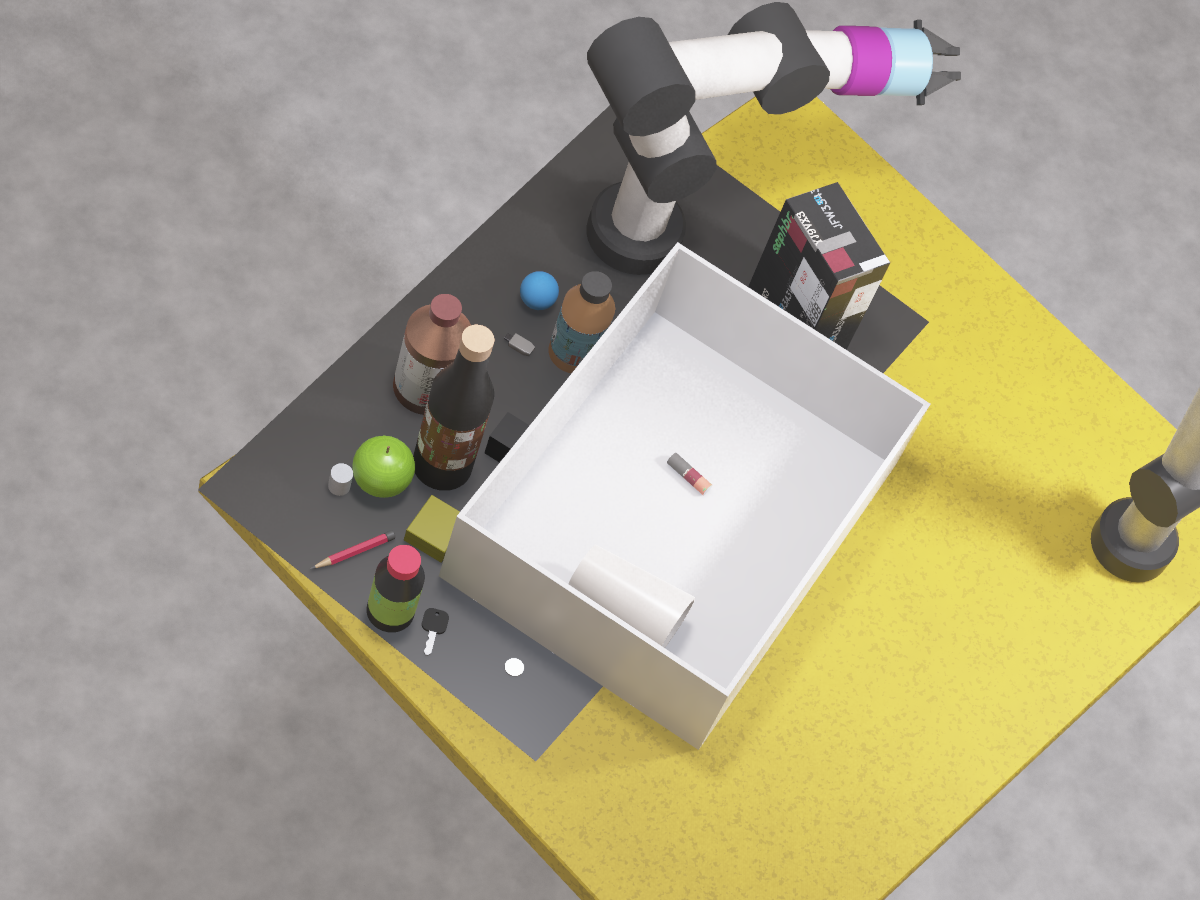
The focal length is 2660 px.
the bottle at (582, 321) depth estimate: 2.63 m
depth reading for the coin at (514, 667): 2.52 m
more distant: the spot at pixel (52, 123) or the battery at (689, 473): the spot at pixel (52, 123)
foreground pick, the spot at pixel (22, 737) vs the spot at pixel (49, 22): the spot at pixel (22, 737)
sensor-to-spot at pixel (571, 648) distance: 2.52 m
